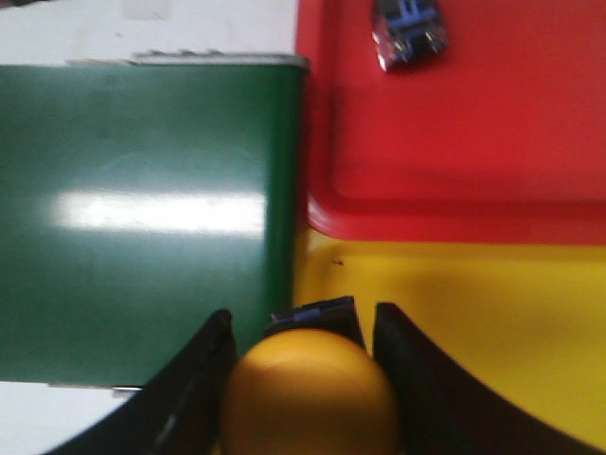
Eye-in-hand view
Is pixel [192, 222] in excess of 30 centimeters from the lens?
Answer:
No
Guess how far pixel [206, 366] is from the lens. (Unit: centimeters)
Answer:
About 8.6 centimeters
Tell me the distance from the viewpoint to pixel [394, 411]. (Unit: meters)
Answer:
About 0.092 meters
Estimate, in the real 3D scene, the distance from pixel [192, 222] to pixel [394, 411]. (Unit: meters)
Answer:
About 0.141 meters
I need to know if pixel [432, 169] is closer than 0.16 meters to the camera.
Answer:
No
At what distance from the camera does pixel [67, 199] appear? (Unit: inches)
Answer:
About 8.5 inches
